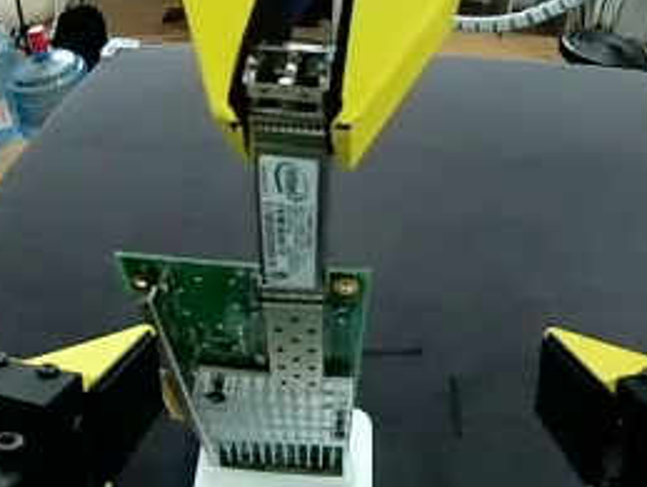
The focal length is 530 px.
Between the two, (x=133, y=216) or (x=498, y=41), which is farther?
(x=498, y=41)

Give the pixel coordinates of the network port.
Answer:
[296,333]

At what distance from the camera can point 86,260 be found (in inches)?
12.93

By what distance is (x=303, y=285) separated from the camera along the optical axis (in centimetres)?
13.1

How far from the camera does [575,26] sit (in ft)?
7.288

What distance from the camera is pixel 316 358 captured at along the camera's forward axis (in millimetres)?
153

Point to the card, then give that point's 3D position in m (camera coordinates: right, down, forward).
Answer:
[233,315], at (-0.025, 0.020, 0.143)

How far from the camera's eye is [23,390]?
0.071 metres

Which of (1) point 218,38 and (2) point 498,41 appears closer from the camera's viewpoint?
(1) point 218,38

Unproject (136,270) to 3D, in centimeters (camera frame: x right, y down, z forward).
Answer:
(-5.0, 0.9, 13.4)

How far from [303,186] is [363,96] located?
0.074 feet

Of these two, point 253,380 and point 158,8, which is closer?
point 253,380

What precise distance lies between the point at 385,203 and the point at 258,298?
0.248 m

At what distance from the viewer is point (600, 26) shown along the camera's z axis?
2.060m

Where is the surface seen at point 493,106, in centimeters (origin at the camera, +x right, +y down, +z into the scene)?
(16.2, -12.7, 46.8)

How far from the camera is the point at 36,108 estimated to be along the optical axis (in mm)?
1323

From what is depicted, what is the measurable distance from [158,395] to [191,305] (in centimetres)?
3.2

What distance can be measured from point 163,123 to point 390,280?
10.00 inches

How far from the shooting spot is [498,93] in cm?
48.5
